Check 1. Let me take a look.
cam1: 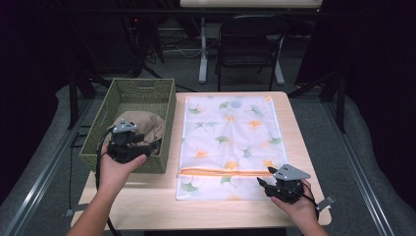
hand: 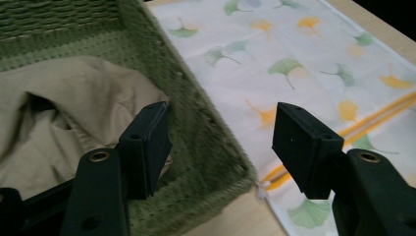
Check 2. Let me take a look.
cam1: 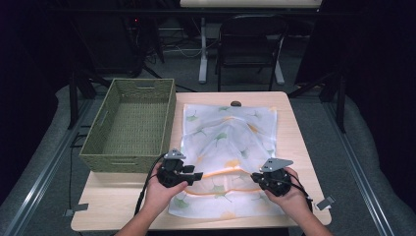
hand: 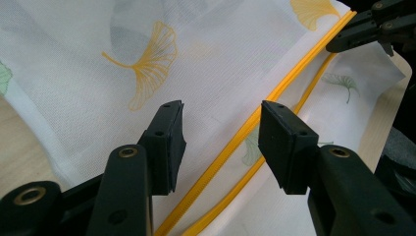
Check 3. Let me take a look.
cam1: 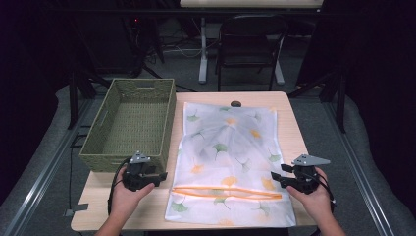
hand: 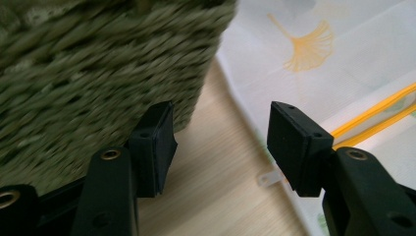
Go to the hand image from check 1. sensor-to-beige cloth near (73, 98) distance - 22 cm
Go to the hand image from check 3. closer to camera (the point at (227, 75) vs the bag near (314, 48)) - the point at (227, 75)
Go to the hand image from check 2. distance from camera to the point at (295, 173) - 8 cm
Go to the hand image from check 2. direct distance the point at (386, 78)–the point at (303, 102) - 17 cm
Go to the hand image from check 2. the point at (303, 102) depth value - 24 cm
